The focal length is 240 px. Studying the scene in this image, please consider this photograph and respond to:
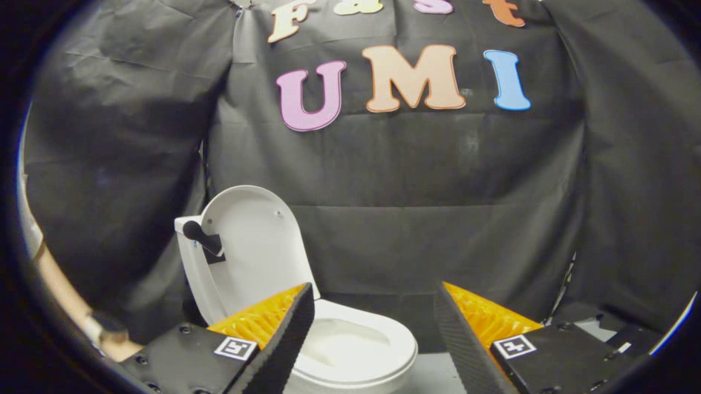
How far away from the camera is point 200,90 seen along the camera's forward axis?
0.775 meters

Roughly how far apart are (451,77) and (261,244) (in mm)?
828

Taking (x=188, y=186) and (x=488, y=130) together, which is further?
(x=188, y=186)

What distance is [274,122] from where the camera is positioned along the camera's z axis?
0.888 m

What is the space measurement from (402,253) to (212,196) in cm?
83.1

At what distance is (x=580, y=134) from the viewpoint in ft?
1.823

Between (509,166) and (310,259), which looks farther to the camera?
(310,259)

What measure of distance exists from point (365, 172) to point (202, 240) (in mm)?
540

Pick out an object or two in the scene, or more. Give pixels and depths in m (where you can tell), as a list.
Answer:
- small white toilet (352,355)
- black handle (202,237): 0.463 m

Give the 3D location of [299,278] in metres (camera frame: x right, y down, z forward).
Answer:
(-0.164, 0.290, 0.710)

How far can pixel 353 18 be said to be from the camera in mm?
727

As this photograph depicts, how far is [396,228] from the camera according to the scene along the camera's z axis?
76.9 centimetres

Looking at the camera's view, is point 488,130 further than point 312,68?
No

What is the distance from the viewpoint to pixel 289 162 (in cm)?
87.7

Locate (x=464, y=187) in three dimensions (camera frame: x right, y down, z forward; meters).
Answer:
(0.356, -0.034, 0.704)

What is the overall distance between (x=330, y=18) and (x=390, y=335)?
1.260m

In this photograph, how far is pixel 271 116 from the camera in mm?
889

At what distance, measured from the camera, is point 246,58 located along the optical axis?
34.85 inches
